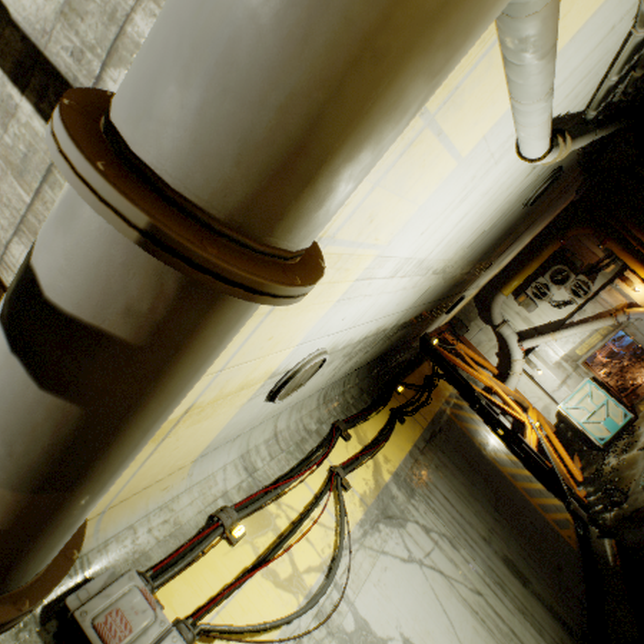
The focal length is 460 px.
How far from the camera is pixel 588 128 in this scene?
5.11 meters

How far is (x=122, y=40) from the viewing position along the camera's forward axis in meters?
1.58

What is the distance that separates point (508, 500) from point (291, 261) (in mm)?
10676

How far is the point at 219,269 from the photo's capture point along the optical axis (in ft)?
2.76

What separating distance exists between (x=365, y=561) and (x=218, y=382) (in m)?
3.87

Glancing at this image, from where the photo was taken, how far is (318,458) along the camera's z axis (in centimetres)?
668

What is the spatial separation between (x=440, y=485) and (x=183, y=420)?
6395mm

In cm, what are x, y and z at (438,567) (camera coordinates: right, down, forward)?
(174, 361, 675)

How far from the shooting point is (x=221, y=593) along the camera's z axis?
429 centimetres

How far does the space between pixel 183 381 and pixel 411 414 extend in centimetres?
927

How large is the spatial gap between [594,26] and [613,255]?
15.7 meters

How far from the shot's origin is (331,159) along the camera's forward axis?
2.76ft

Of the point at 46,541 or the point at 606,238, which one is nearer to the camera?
the point at 46,541

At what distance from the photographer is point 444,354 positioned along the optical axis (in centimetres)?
1519

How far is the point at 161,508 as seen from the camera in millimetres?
4581

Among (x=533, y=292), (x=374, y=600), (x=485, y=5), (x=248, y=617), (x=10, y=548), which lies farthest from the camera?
(x=533, y=292)

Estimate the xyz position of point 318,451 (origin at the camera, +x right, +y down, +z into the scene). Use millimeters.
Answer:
(-26, 1895, 6807)

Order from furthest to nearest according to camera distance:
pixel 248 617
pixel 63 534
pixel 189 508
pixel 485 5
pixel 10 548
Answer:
pixel 189 508, pixel 248 617, pixel 63 534, pixel 10 548, pixel 485 5

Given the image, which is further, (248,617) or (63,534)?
(248,617)

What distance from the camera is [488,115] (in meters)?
2.97

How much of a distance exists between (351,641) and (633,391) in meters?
17.8

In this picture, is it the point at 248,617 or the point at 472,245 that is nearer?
the point at 248,617

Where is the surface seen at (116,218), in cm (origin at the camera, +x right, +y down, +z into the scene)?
(-34, -18, 79)
